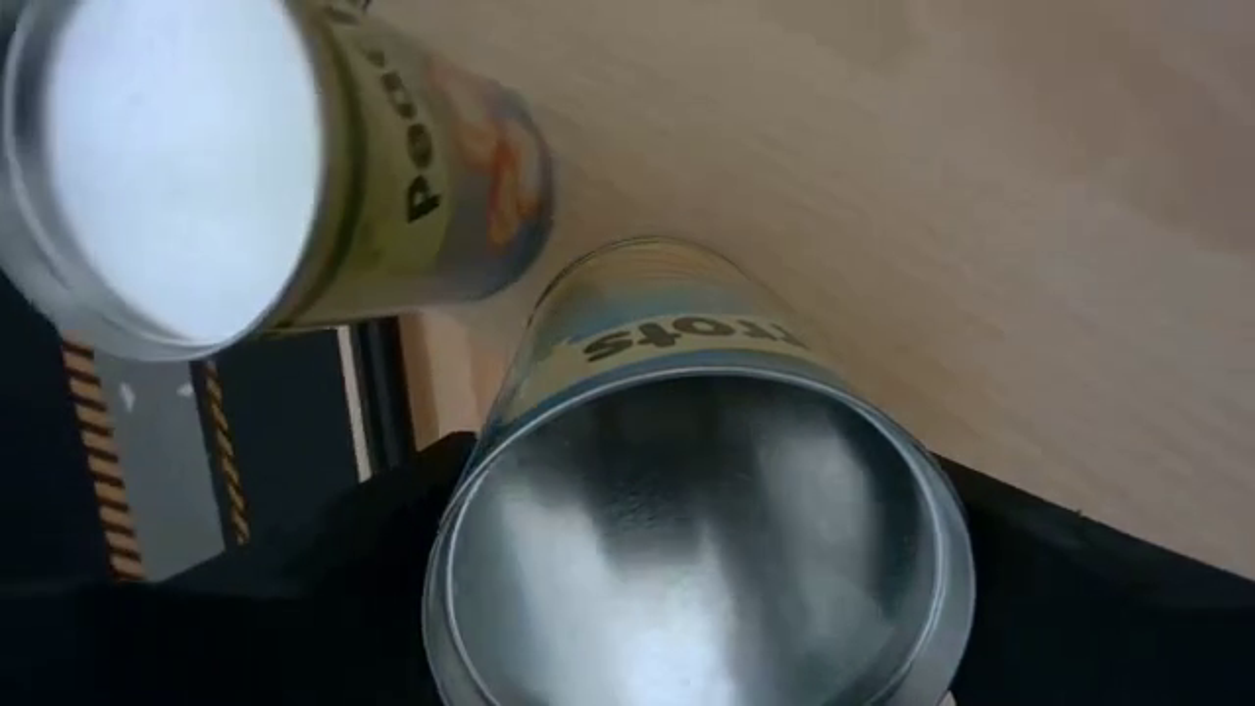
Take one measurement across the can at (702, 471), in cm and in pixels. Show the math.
Physical span ≈ 5.9 cm
Edge pixels: (465, 471), (940, 471)
Span in pixels = 940 - 465 = 475 px
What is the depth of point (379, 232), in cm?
10.0
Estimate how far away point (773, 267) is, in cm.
16.6
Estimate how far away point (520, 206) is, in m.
0.15
